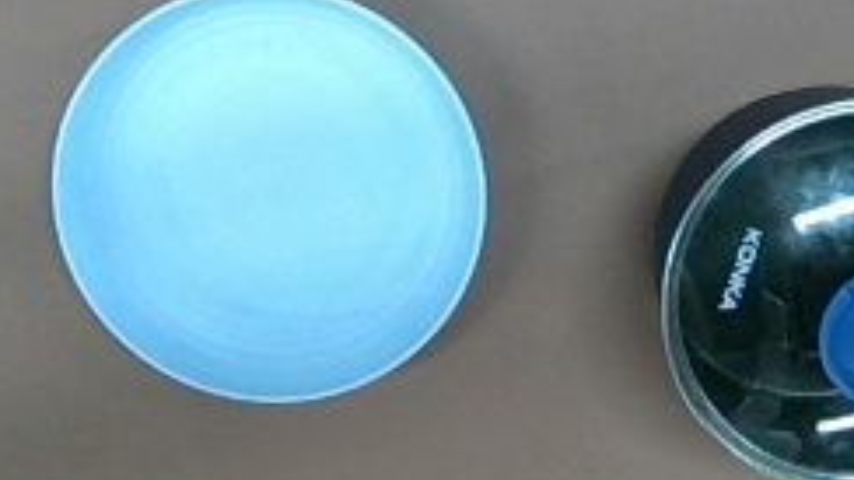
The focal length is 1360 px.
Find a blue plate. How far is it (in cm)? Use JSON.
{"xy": [274, 190], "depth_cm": 64.6}
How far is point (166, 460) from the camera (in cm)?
67.1
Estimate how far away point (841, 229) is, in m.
0.57
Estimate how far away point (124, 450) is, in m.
0.67
